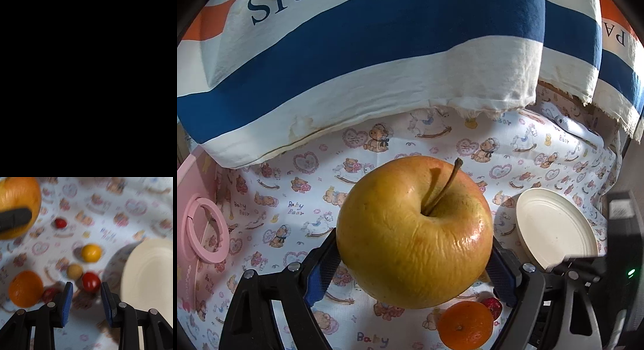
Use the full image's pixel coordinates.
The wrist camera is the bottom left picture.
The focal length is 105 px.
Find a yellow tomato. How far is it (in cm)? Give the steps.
Position in the image: (91, 253)
Endpoints: (81, 253), (102, 253)
Span in pixels = 102 - 81 = 21 px
Real span ~ 3.0 cm
Depth = focal length * real span / span in pixels = 105 * 3.0 / 21 = 15.0 cm
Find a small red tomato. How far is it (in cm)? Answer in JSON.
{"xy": [90, 282], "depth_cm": 12.2}
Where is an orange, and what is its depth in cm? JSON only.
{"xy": [26, 288], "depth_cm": 9.6}
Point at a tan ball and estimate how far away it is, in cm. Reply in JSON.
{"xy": [74, 271], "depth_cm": 14.0}
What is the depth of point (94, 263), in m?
0.158
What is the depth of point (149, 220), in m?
0.147
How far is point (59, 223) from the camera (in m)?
0.191
